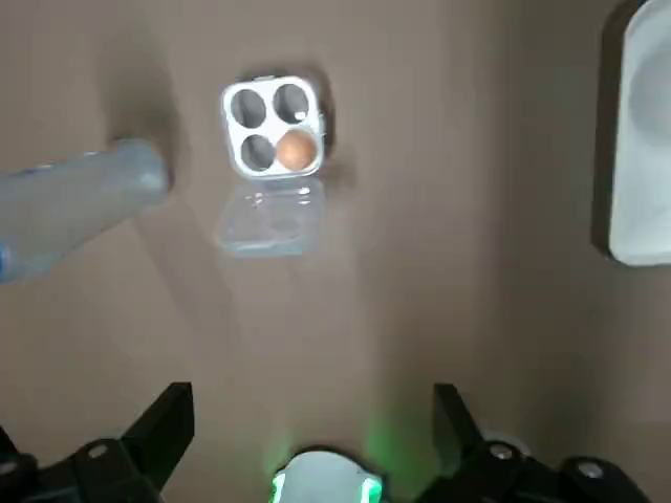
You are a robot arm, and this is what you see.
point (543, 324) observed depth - 51.0 cm.
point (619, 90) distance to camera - 38.9 cm.
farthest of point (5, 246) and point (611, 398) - Point (611, 398).
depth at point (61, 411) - 74.7 cm.
